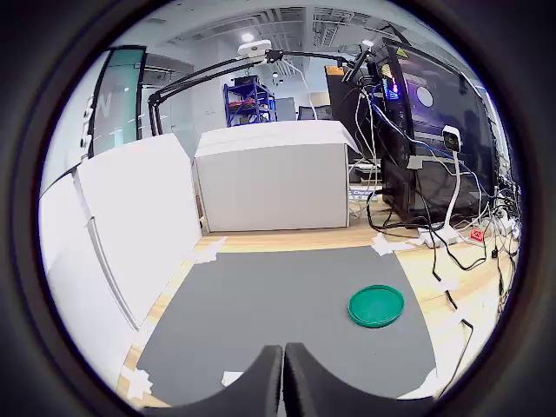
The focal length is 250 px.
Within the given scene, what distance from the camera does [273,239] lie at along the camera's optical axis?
0.532 meters

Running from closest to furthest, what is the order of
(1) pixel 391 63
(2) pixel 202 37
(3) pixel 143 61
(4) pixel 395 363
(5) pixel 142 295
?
(4) pixel 395 363 < (5) pixel 142 295 < (1) pixel 391 63 < (3) pixel 143 61 < (2) pixel 202 37

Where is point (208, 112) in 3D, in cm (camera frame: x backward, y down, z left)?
(-390.4, -186.8, 129.5)

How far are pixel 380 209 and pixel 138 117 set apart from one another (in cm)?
310.1

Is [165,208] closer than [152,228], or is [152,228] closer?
[152,228]

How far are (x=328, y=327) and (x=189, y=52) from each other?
4.608 meters

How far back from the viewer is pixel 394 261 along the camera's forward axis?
0.388 m

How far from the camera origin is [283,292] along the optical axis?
0.364 meters

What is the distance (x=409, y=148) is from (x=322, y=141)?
193mm

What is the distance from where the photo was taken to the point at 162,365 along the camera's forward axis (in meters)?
0.210

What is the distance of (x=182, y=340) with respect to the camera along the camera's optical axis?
0.268 m

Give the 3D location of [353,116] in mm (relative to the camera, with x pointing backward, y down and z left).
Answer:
(-571, -259, -190)

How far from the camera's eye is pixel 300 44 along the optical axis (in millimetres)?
3920

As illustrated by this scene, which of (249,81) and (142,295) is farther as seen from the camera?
(249,81)

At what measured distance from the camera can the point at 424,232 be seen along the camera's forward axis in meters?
0.441

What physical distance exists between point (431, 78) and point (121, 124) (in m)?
3.045

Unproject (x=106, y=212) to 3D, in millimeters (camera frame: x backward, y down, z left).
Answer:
(-241, -4, 237)

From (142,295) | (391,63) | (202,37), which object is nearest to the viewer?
(142,295)

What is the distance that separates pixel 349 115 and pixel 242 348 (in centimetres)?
58.0

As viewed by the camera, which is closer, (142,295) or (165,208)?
(142,295)

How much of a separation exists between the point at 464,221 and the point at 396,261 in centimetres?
31.2

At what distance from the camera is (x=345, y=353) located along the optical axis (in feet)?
0.761

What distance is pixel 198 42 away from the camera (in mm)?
3194
